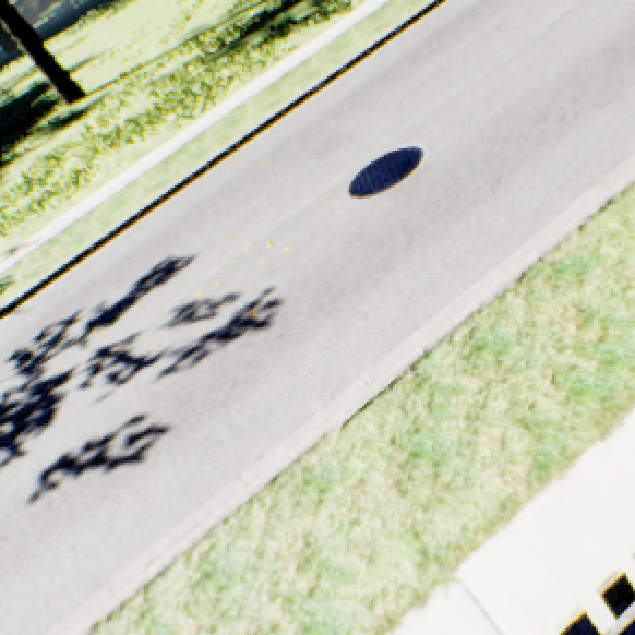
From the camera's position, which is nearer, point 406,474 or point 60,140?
point 406,474

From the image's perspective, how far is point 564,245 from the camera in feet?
19.2

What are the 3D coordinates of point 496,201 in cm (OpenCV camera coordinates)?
(192, -122, 726)

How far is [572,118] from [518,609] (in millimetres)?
5889

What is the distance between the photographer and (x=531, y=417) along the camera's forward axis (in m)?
4.61

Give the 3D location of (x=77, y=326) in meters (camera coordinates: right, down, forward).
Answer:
(-3.33, 0.18, 11.20)

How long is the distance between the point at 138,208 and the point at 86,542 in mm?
8129

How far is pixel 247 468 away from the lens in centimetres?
627

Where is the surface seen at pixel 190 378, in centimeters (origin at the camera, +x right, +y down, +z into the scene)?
(-129, 69, 805)

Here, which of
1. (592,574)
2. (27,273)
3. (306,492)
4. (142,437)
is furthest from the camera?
(27,273)

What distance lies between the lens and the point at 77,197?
17.6 m

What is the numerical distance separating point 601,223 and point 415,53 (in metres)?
7.75

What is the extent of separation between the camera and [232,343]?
8.13 m

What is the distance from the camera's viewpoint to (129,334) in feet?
32.5

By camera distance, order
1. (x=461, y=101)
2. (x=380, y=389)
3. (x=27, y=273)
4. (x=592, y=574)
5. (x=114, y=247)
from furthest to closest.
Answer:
(x=27, y=273)
(x=114, y=247)
(x=461, y=101)
(x=380, y=389)
(x=592, y=574)

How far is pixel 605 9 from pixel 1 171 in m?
21.9

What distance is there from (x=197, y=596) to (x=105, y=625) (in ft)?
2.81

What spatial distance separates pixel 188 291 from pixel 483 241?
4512mm

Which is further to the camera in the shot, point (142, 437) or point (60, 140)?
point (60, 140)

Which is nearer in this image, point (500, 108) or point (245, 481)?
point (245, 481)

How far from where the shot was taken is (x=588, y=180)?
21.7 feet

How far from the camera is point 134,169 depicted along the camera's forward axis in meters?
16.4

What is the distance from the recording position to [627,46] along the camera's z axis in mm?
8255
